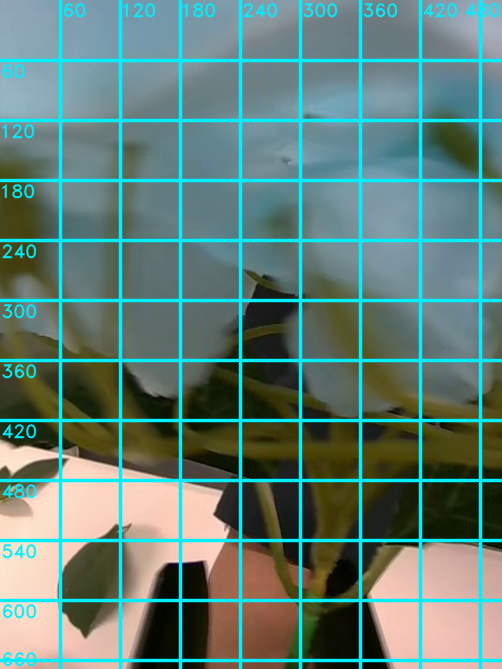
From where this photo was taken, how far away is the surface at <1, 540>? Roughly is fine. The depth is 0.52 metres.
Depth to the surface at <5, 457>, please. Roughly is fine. Maybe 0.64 metres.
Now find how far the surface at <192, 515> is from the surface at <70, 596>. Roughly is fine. Best guess: 0.14 metres.
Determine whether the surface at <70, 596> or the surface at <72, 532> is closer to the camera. Going with the surface at <70, 596>.
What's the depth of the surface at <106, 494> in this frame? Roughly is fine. It's 0.54 metres away.
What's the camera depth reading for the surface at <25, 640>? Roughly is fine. About 0.42 metres.
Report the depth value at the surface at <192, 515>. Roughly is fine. About 0.50 metres from the camera.
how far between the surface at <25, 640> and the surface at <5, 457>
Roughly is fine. Just about 0.28 metres.
